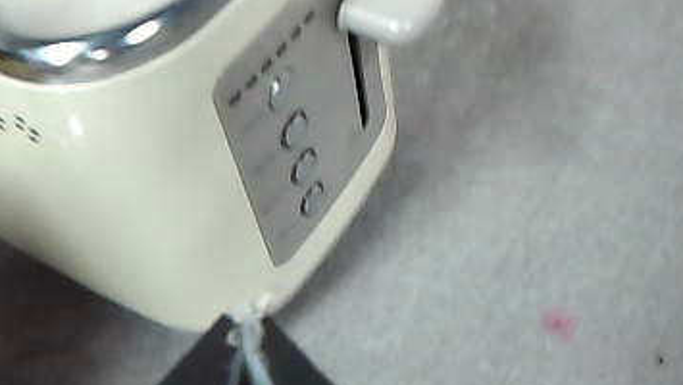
Operator: side-to-side offset of the button at (306, 164) from fingertips
Measure in inches. Tell me briefly.
Robot: Maybe 0.7 in right.
Operator: What's the along-axis gap between the gripper tips and the button at (306, 164) in inches? Tell me briefly.
Robot: 6.8 in.
